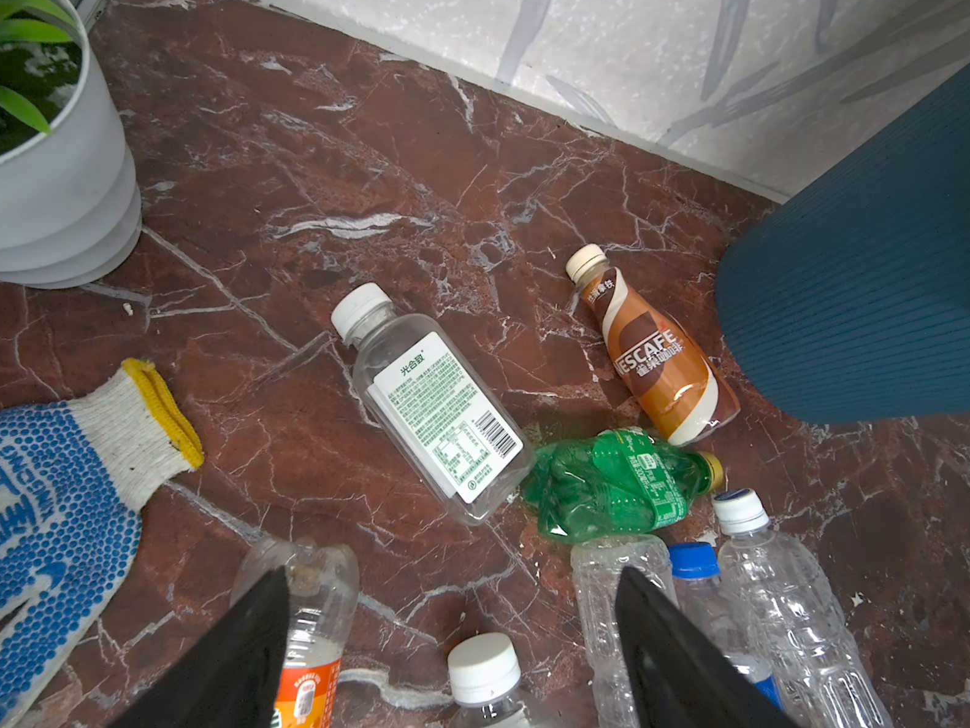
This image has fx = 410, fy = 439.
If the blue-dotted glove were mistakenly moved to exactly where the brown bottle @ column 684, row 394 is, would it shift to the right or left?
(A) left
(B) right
B
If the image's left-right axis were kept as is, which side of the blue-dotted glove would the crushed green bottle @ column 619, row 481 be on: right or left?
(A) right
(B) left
A
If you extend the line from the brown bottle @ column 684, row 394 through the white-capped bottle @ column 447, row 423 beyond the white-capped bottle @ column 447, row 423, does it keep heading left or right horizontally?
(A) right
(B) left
B
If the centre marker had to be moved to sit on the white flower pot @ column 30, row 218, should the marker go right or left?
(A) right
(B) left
B
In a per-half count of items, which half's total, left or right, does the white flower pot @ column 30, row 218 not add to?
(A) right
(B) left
A
